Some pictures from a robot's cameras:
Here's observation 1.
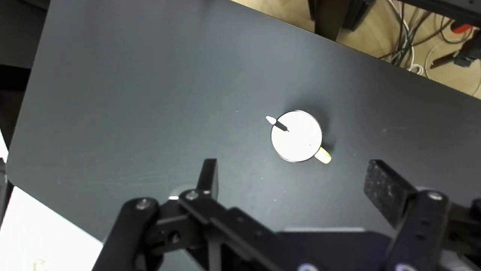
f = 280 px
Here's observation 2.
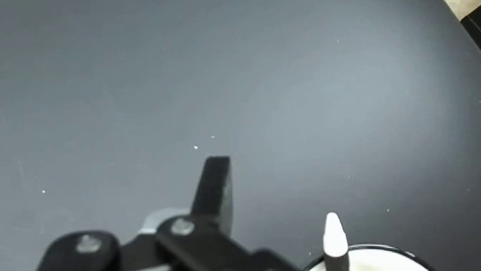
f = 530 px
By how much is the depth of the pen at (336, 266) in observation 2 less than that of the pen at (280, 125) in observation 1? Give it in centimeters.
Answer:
28.2 cm
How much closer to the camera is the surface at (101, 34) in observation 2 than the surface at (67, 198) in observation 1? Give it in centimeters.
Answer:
40.0 cm
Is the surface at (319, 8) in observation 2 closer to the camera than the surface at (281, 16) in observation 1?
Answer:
yes
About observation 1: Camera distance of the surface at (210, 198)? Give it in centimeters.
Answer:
approx. 11.6 cm
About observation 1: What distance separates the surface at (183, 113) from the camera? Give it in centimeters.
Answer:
approx. 65.5 cm
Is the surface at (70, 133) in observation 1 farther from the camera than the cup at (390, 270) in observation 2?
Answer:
yes
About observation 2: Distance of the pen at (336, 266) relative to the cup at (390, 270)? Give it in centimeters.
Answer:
approx. 3.1 cm
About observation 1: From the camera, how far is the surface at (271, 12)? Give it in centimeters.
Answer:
approx. 140.7 cm
